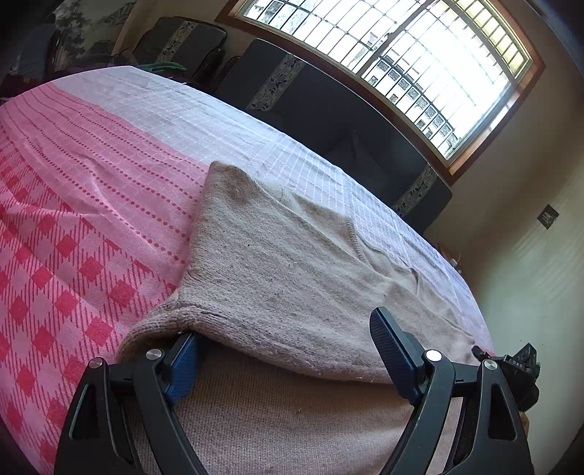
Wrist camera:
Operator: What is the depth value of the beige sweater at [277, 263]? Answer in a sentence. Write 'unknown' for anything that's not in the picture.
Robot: From where the picture was taken, the beige sweater at [277, 263] is about 14.7 centimeters away.
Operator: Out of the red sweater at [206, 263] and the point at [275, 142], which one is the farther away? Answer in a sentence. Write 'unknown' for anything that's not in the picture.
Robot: unknown
